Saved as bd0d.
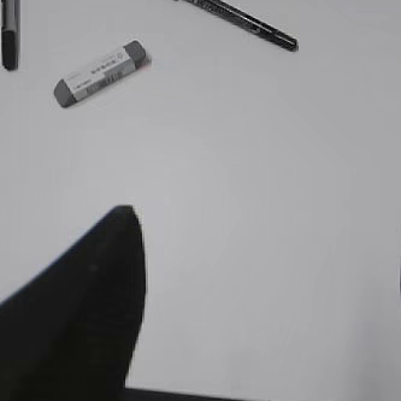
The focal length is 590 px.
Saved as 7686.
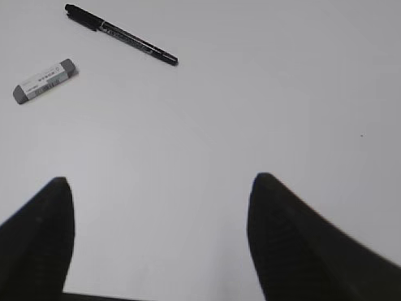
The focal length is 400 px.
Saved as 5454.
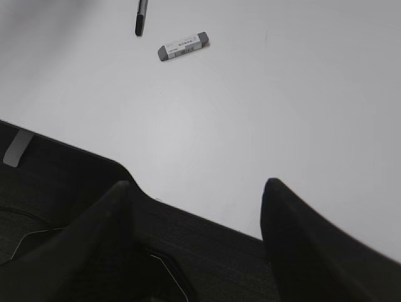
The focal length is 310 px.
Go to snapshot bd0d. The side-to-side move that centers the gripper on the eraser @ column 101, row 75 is 11 cm to the left.
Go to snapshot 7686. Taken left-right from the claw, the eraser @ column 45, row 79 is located 11 cm to the left.
